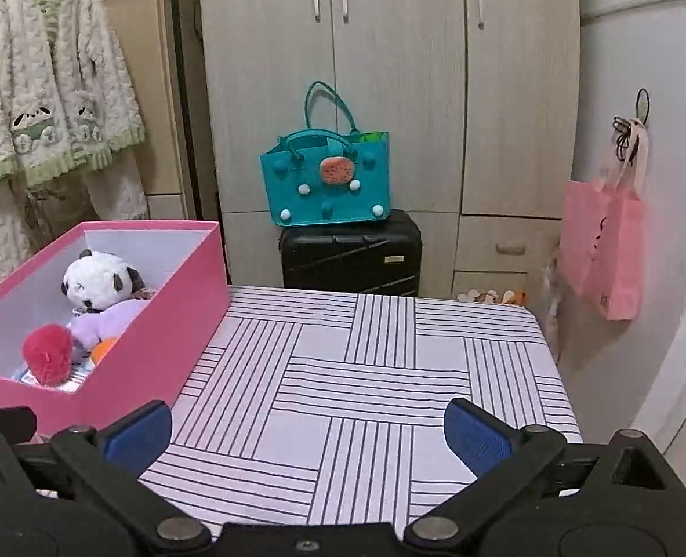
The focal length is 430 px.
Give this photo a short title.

Gripper facing a bedroom tabletop and toy box

I want to know how far the teal felt tote bag seen at (327, 178) is from the camera. I need it in cm. Number only.

98.7

So how much further back is the spot at pixel (661, 206) than the spot at pixel (102, 470), then? I need it in cm. Number only.

62.4

Going by depth from the camera, is the black hard-shell suitcase seen at (351, 259) the nearer one relative to the stripe-patterned tablecloth seen at (371, 386)? True or false?

False

Depth of the spot at pixel (371, 484) from the viewer? I need it in cm. Number only.

29.9

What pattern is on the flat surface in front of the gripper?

It has blocks of dark parallel lines running in different directions on white.

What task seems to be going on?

The gripper may be about to move soft toys into or out of the pink box, though it isn't holding anything yet.

